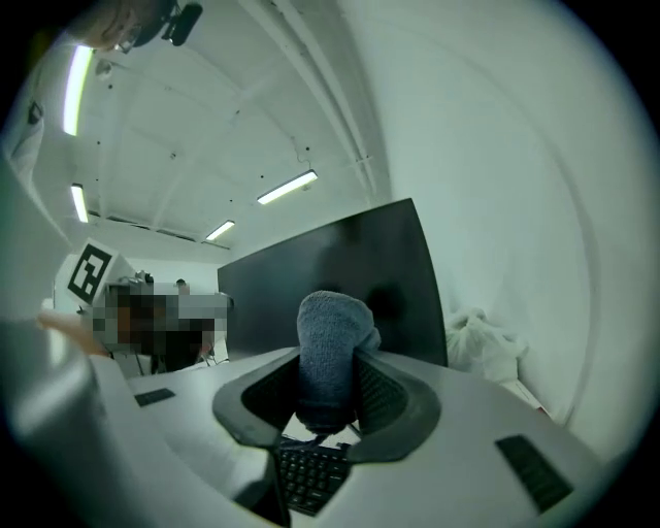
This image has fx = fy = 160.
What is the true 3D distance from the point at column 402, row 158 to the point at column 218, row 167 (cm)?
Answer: Approx. 290.9 centimetres.
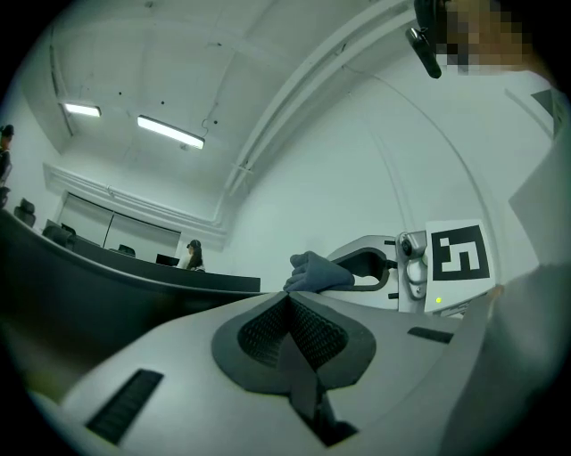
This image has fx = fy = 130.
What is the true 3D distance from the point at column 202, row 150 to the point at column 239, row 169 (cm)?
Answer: Approx. 102.5 centimetres.
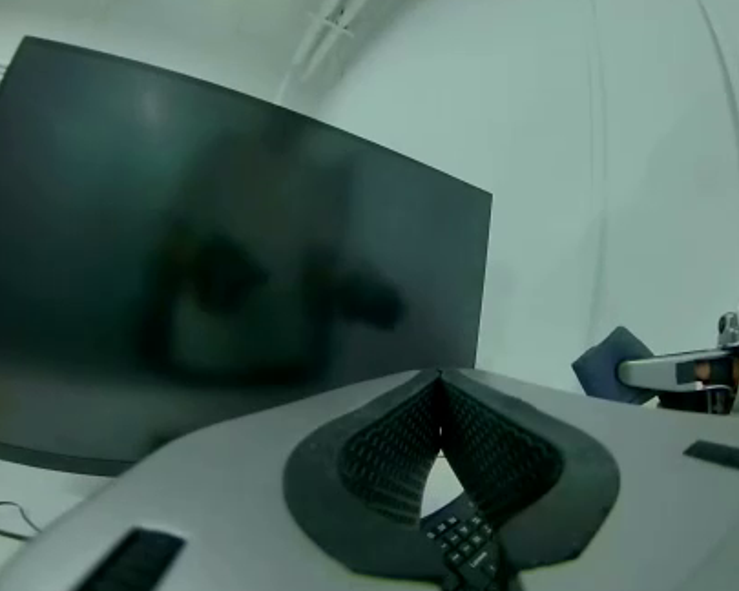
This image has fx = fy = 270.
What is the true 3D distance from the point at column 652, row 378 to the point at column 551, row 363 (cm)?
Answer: Approx. 39.4 centimetres.
